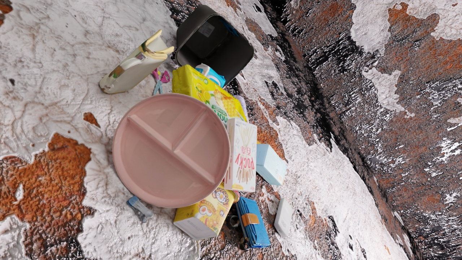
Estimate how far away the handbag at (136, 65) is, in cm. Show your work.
Edges: (105, 93), (164, 42)
Physical size ≈ 16.8 cm
Size in pixels = sqrt((164 - 105)^2 + (93 - 42)^2) = 78 px
Focal length ≈ 330 px
Depth = focal length * physical size / size in pixels = 330 * 16.8 / 78 = 71.1 cm
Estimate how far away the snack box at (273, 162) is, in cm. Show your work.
Edges: (269, 144), (269, 183)
Physical size ≈ 12.8 cm
Size in pixels = 183 - 144 = 39 px
Depth = focal length * physical size / size in pixels = 330 * 12.8 / 39 = 108.3 cm
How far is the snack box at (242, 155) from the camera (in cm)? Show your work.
Edges: (242, 120), (239, 191)
Physical size ≈ 15.8 cm
Size in pixels = sqrt((242 - 239)^2 + (191 - 120)^2) = 71 px
Depth = focal length * physical size / size in pixels = 330 * 15.8 / 71 = 73.4 cm
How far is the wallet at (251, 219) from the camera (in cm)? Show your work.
Edges: (243, 196), (259, 247)
Physical size ≈ 14.3 cm
Size in pixels = sqrt((259 - 243)^2 + (247 - 196)^2) = 53 px
Depth = focal length * physical size / size in pixels = 330 * 14.3 / 53 = 89.0 cm
